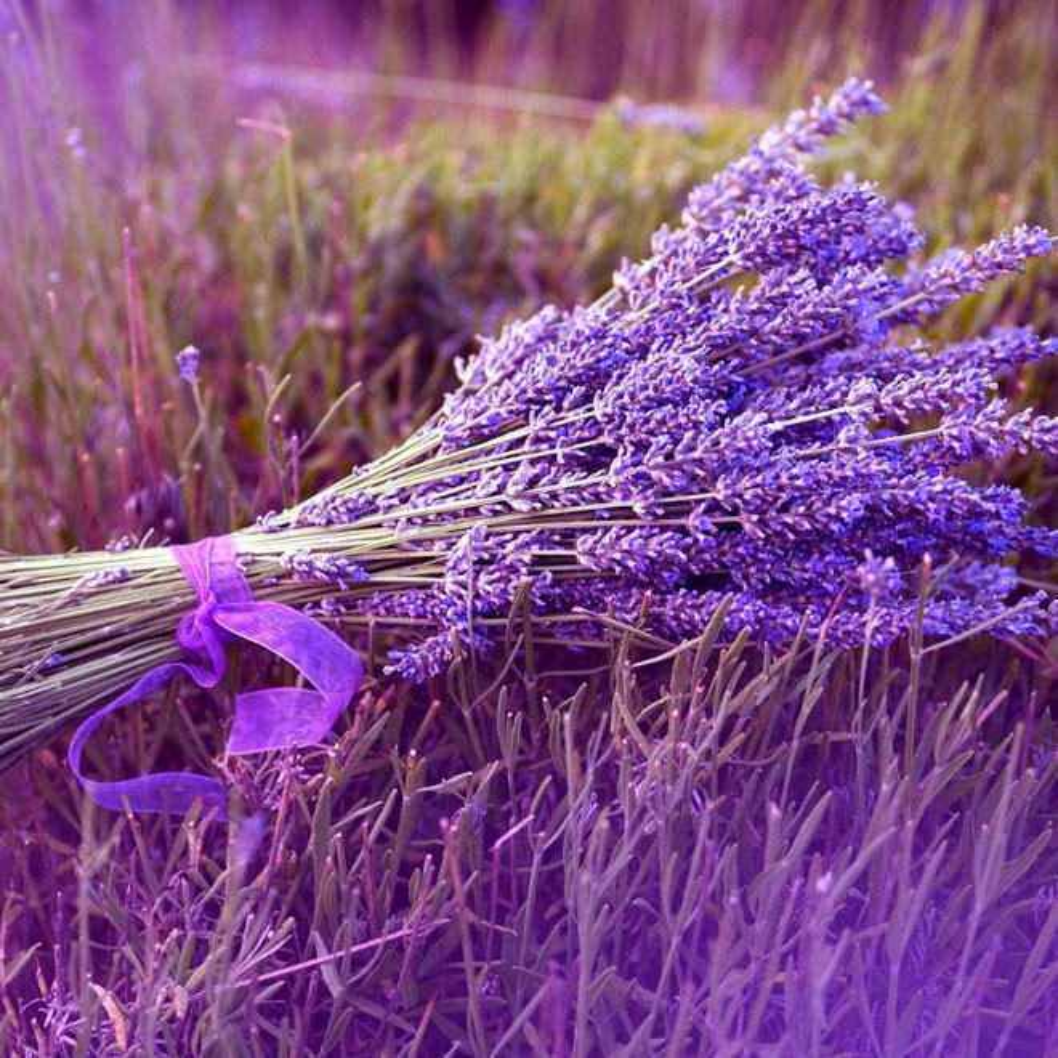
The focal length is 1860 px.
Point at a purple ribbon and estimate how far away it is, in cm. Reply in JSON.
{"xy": [210, 666], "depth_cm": 55.4}
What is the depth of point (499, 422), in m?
0.538
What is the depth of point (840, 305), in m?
0.530
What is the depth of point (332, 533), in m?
0.539
